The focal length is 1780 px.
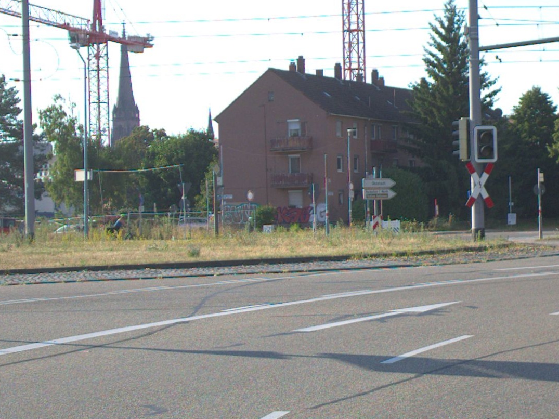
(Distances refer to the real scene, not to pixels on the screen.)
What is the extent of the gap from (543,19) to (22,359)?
33.3 metres

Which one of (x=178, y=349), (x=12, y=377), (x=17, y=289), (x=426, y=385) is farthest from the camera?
(x=17, y=289)

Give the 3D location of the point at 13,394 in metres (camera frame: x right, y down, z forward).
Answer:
(-2.11, 1.46, 14.18)

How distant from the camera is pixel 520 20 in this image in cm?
4833

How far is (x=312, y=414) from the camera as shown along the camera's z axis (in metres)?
12.8

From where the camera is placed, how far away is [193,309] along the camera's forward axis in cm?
2374

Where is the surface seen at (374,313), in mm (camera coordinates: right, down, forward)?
(1216, 1317, 22795)

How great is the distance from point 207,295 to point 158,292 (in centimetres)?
80

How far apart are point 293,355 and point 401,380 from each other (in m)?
2.54

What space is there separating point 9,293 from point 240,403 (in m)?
14.3

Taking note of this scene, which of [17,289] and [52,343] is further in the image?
[17,289]

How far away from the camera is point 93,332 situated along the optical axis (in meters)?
20.3

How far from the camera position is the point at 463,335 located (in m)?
19.2

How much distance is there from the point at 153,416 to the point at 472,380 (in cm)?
338

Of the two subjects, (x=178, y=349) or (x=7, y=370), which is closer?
(x=7, y=370)

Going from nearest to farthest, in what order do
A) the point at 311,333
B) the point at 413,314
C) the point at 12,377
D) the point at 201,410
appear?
the point at 201,410
the point at 12,377
the point at 311,333
the point at 413,314

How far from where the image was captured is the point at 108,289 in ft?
92.9

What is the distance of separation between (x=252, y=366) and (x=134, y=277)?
1475 centimetres

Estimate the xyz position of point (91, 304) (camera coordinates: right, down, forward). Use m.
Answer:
(-2.61, 1.31, 24.73)

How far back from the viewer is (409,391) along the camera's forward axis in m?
14.4

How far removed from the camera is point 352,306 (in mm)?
23769

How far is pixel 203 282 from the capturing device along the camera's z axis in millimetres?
29577

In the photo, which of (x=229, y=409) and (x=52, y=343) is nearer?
(x=229, y=409)
